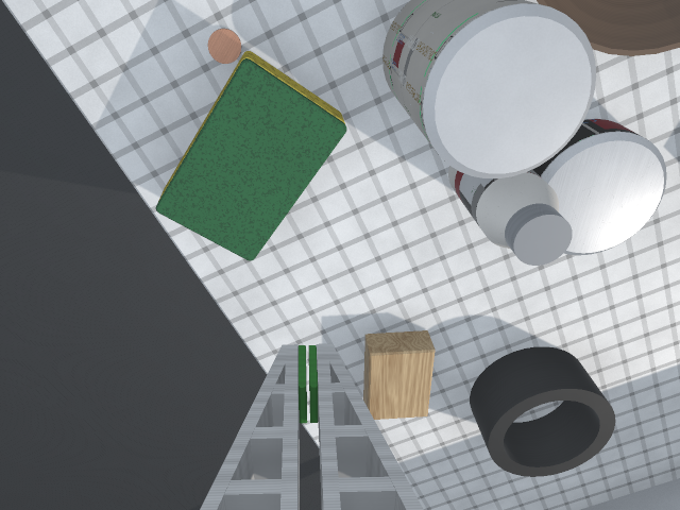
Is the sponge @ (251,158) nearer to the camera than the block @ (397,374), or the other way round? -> the sponge
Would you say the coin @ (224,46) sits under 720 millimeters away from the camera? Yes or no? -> yes
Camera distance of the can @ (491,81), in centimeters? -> around 22.9 centimeters
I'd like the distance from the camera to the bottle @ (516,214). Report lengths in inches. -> around 11.4 inches
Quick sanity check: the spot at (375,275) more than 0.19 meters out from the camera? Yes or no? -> yes
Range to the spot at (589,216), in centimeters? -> around 35.6 centimeters
